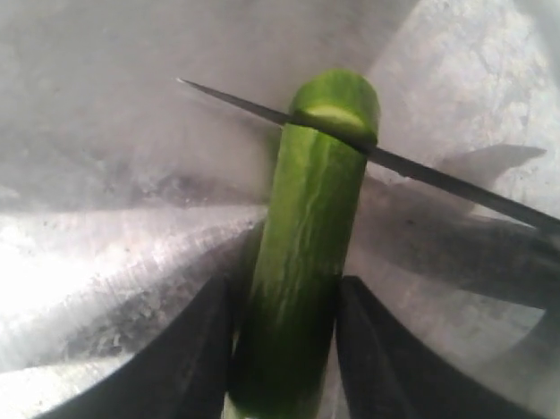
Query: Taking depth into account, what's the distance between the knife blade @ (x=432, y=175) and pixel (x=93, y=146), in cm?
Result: 10.2cm
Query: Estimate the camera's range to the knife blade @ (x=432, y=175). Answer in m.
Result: 0.142m
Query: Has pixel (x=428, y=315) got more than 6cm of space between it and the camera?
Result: yes
